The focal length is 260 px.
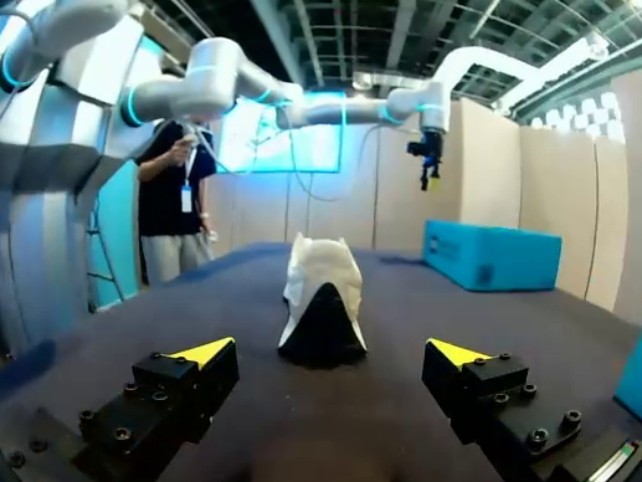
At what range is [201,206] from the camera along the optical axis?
4.347 ft

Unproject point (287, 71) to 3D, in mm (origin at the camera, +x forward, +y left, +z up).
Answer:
(5730, 906, 4398)

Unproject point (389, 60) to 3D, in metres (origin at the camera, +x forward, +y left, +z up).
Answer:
(5.132, -1.612, 4.439)

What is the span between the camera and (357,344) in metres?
0.251

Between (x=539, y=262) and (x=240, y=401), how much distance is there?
0.676 m

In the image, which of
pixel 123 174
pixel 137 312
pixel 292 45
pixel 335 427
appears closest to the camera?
pixel 335 427

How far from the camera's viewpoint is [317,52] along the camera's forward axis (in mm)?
5614

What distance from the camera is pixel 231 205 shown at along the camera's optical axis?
2117 mm

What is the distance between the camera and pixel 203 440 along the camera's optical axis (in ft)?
0.422

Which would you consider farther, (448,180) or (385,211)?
(385,211)

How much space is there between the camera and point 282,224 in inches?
83.03

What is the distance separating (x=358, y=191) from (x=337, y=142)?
46.8cm

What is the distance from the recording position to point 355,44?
197.60 inches

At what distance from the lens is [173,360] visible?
7.7 centimetres

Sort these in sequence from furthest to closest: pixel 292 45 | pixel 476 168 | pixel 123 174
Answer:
pixel 292 45 → pixel 123 174 → pixel 476 168

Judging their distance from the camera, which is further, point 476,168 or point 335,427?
point 476,168

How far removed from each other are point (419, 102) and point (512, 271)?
571 mm

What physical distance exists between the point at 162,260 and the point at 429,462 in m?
1.353

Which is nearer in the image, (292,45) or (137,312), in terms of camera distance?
(137,312)

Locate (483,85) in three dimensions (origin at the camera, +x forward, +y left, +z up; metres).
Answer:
(5.057, -4.264, 4.216)

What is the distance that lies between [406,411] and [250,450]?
0.409 feet

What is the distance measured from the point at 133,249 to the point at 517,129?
12.698 ft

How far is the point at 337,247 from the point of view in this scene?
0.818ft
